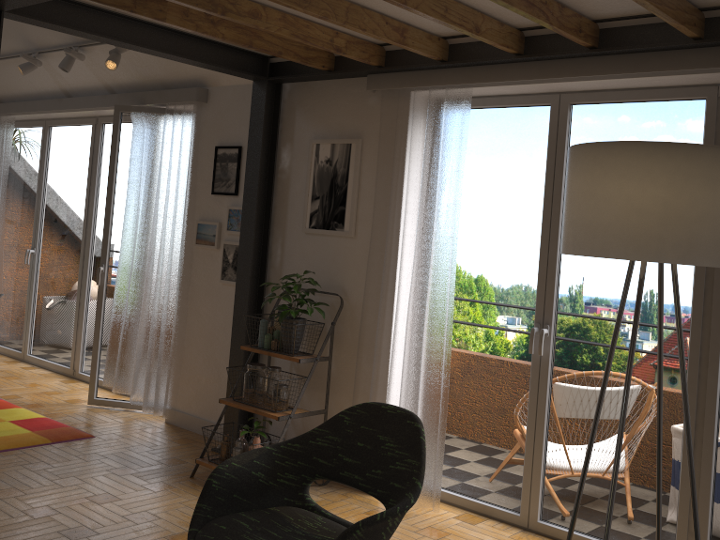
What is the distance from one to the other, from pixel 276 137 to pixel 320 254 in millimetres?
826

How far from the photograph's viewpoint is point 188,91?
578cm

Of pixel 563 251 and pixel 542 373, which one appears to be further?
pixel 542 373

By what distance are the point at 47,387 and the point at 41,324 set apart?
1056 millimetres

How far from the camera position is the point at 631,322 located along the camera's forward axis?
13.1 ft

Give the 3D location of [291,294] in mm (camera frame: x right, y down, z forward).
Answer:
(-403, 141, 4920)

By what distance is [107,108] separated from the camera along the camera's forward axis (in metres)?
6.61

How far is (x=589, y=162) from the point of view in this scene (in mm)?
2007

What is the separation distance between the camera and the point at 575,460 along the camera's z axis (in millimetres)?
4191

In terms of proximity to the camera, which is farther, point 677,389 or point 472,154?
point 472,154

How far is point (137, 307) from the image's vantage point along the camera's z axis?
611cm

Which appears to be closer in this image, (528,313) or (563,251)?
(563,251)

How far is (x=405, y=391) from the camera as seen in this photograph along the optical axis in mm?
4460

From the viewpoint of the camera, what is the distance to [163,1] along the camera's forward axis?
3.91m

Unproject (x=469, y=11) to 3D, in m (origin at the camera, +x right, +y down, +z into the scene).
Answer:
(0.49, -1.15, 3.63)

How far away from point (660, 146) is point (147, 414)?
499 cm

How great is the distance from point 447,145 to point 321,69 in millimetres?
1019

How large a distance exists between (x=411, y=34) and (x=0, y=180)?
5155mm

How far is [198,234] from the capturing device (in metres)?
5.78

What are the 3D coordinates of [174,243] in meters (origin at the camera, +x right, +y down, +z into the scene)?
(-1.31, -0.19, 5.90)

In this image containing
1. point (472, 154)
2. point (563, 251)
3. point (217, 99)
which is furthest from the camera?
point (217, 99)

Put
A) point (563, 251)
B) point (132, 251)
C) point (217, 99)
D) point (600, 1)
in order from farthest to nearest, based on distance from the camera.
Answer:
point (132, 251) → point (217, 99) → point (600, 1) → point (563, 251)

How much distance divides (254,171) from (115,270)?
1671mm
